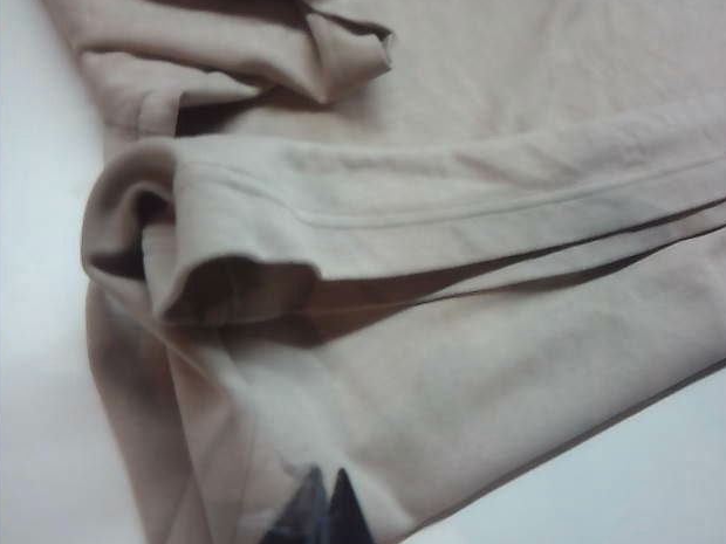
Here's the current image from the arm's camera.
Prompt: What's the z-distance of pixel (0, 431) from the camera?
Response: ~6.8 in.

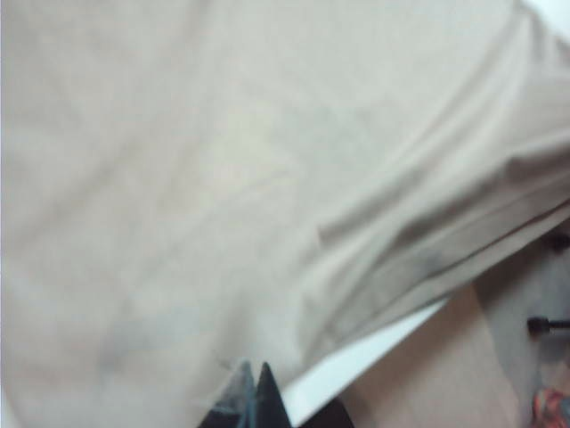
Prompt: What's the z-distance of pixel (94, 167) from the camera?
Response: ~7.9 in.

